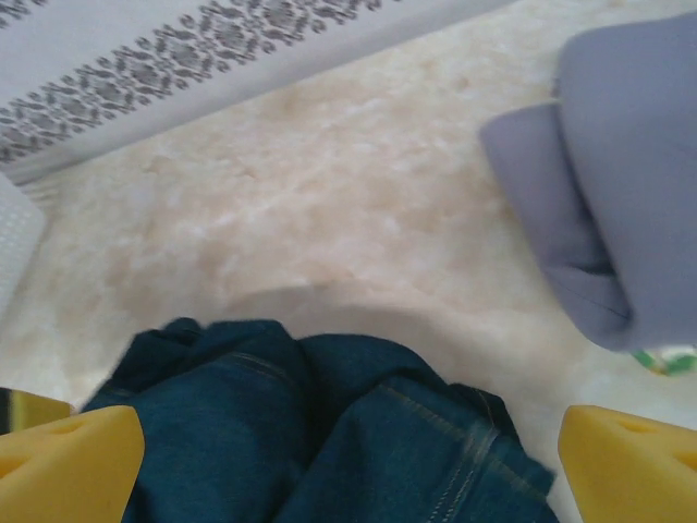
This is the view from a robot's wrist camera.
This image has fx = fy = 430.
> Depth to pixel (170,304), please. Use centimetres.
40.7 centimetres
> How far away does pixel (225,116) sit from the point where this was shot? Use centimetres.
50.4 centimetres
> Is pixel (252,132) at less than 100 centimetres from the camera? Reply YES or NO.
YES
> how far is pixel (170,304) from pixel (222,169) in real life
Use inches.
6.1 inches
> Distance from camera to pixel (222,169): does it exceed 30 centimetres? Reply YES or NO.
YES
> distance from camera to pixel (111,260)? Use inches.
18.7 inches
